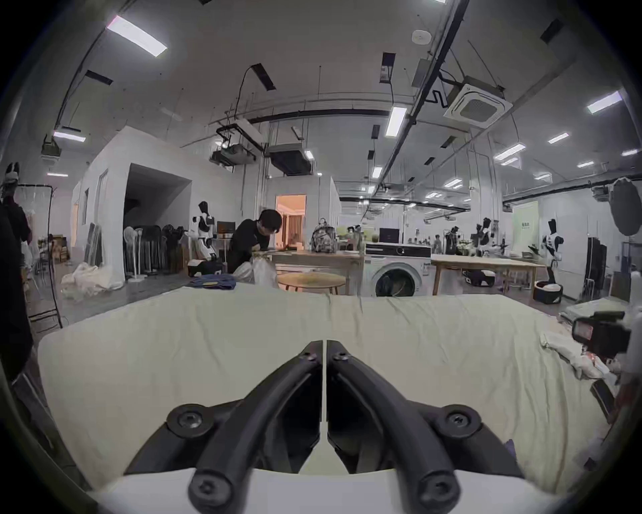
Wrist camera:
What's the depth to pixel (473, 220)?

540.6 cm.

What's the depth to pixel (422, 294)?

152.3 cm.

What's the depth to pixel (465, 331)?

53.6 cm.

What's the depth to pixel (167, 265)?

377.0 cm.

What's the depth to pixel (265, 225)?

167.4 cm.

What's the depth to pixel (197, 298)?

75.1 cm.

